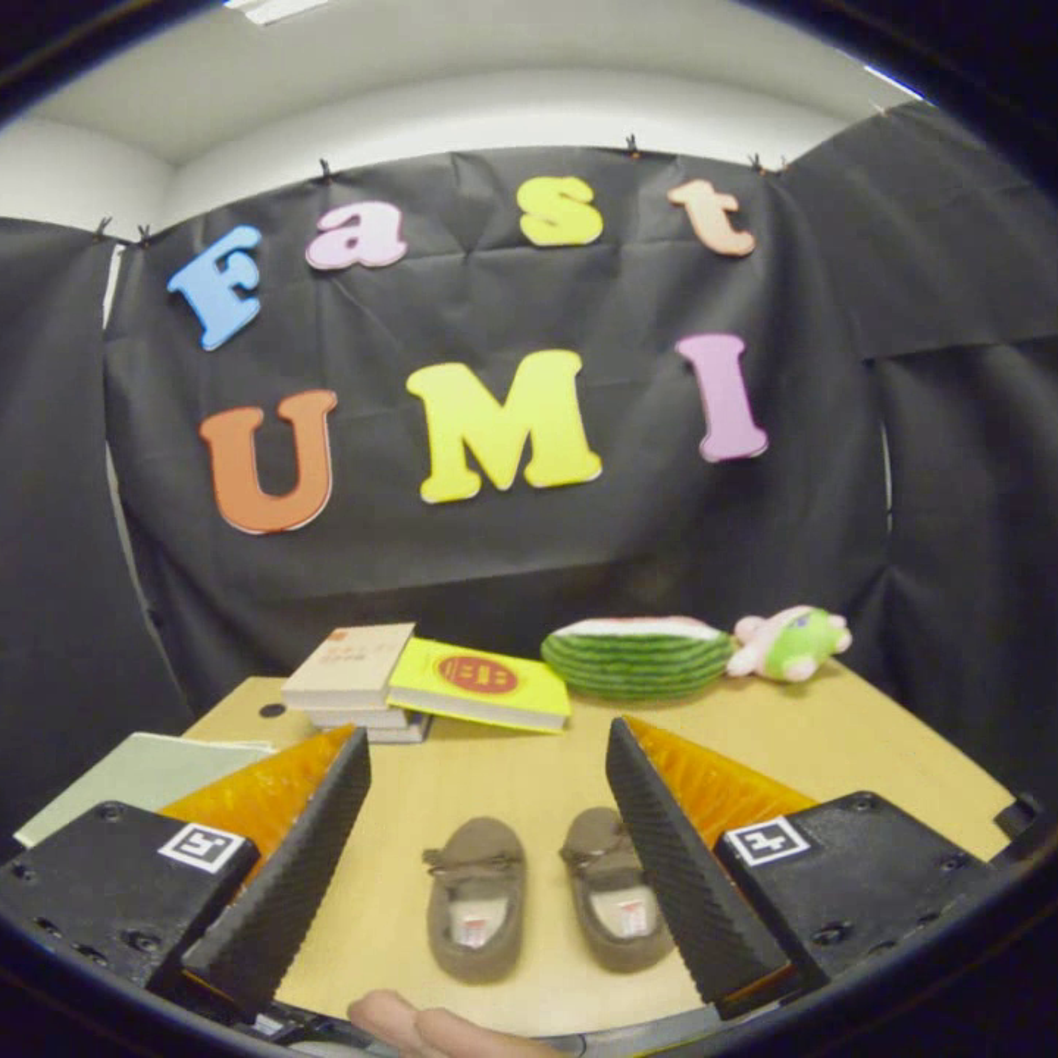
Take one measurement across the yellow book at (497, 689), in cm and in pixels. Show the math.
True span ≈ 25.9 cm
Edges: (394, 670), (568, 702)
Apparent span = sqrt((568 - 394)^2 + (702 - 670)^2) = 177 px
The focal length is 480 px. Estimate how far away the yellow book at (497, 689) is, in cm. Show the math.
Depth = focal length * true span / apparent span = 480 * 25.9 / 177 = 70.2 cm
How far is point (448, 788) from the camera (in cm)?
53.5
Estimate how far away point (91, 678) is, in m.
0.773
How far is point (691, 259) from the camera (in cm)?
84.7
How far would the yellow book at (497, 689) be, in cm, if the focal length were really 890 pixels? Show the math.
Depth = focal length * true span / apparent span = 890 * 25.9 / 177 = 130.2 cm
